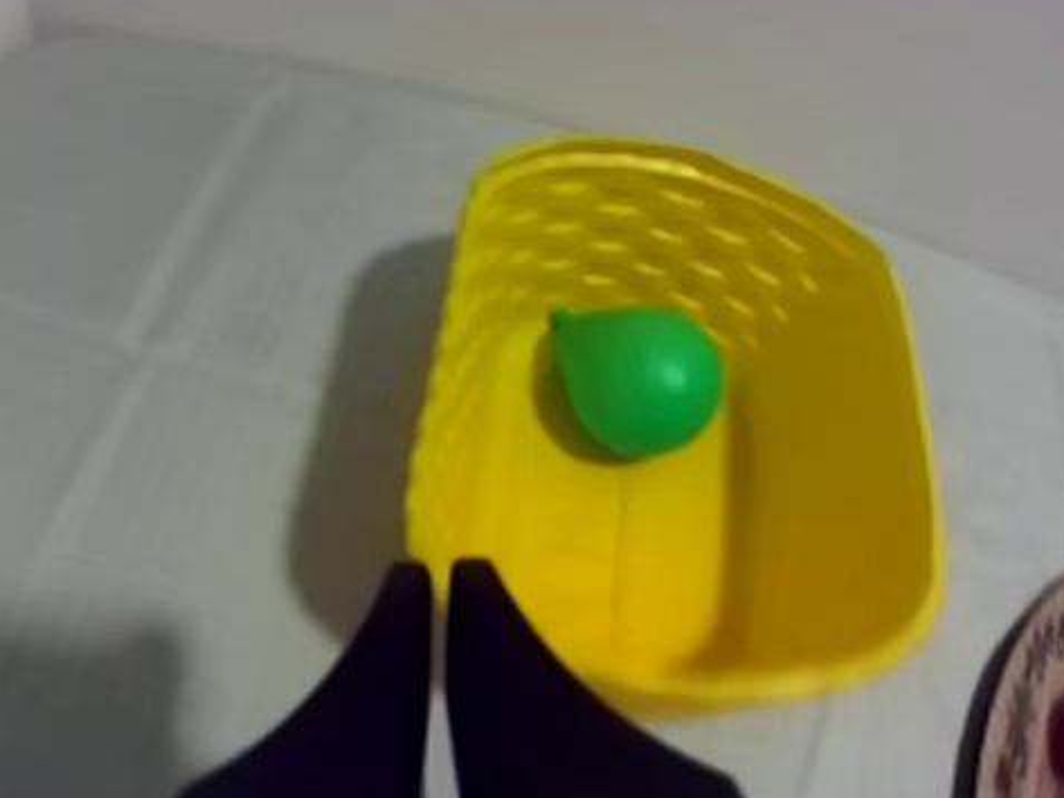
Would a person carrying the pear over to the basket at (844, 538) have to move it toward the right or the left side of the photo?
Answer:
Right.
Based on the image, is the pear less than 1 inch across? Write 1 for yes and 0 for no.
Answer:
0
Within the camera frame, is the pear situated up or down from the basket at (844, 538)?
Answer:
Up.
